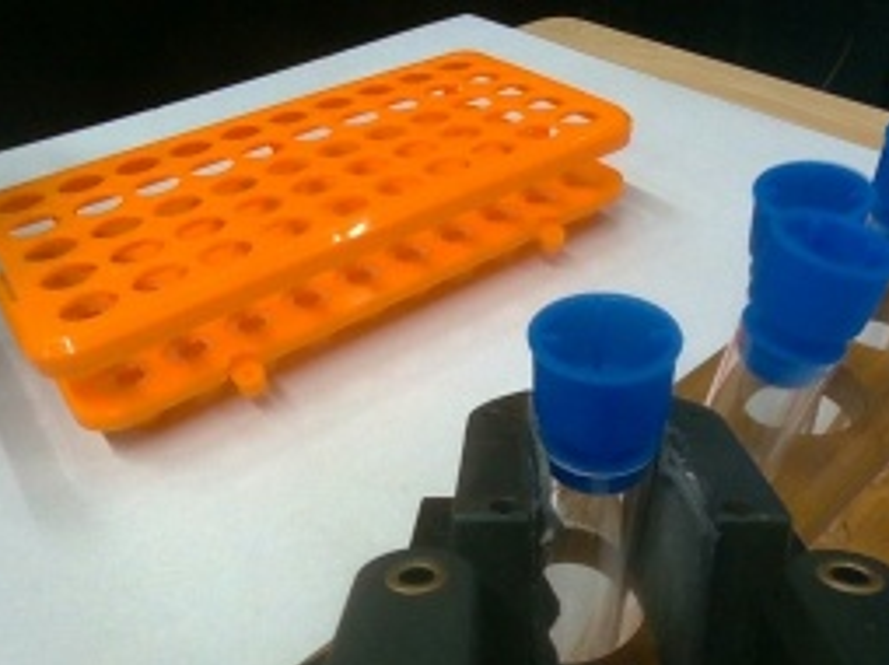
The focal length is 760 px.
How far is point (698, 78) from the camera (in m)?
0.521
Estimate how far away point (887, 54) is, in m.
1.364
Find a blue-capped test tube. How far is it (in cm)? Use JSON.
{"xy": [603, 337], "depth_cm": 7.4}
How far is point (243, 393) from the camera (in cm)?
27.4
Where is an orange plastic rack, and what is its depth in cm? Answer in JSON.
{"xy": [187, 257], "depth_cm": 24.9}
